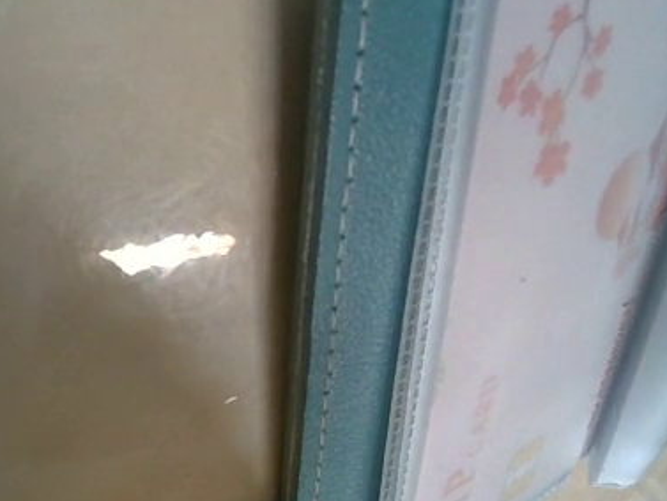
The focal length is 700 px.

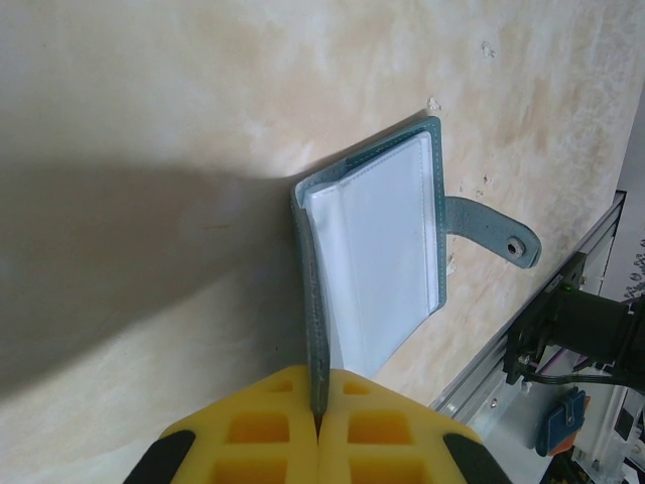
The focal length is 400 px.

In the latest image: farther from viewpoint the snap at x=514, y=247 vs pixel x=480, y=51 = pixel x=480, y=51
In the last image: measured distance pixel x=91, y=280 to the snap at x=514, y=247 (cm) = 15
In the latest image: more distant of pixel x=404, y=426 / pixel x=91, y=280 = pixel x=91, y=280
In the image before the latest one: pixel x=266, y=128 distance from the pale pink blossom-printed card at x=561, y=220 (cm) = 5
